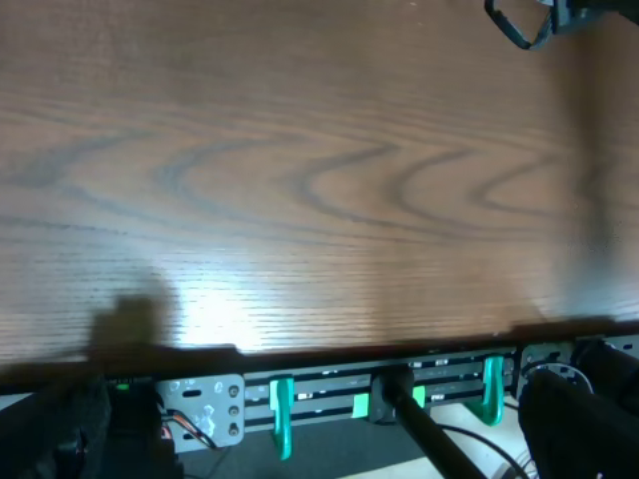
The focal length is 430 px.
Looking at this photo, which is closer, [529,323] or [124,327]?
[124,327]

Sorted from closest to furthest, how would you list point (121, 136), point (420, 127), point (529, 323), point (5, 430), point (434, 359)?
point (5, 430) < point (121, 136) < point (420, 127) < point (434, 359) < point (529, 323)

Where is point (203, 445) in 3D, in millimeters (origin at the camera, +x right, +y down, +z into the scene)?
(-101, 178, 370)

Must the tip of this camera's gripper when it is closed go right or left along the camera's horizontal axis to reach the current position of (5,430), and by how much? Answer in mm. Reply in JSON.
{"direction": "left", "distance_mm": 47}

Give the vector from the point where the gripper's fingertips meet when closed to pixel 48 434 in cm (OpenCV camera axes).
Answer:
(-4.6, 0.1, -1.9)

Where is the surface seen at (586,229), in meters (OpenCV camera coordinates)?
(0.307, -0.011, 0.498)

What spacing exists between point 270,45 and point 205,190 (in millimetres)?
133

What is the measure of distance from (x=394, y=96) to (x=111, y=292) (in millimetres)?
304

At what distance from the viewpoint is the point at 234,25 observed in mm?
350

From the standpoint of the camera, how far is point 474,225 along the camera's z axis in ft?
1.483

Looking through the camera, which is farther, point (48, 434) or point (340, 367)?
point (340, 367)

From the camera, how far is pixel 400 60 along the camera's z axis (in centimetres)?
39.6

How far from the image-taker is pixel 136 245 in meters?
0.357

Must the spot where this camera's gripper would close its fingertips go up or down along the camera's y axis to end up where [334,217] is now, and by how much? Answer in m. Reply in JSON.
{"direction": "up", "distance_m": 0.054}

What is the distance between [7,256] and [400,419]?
352 millimetres

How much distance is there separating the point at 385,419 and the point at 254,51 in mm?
364

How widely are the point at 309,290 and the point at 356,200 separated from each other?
0.096m

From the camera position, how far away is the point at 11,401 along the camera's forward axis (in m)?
0.330

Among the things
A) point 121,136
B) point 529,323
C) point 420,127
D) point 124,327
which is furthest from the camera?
point 529,323

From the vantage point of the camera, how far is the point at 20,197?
0.326m

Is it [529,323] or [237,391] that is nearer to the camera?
[237,391]

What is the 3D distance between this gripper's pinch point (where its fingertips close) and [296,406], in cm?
33.8

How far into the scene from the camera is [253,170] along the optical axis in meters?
0.375

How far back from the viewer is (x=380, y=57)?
0.390m

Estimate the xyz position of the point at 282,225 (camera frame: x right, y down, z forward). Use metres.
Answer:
(-0.033, -0.013, 0.392)

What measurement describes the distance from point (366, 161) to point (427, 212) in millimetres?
83

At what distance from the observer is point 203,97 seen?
0.352 metres
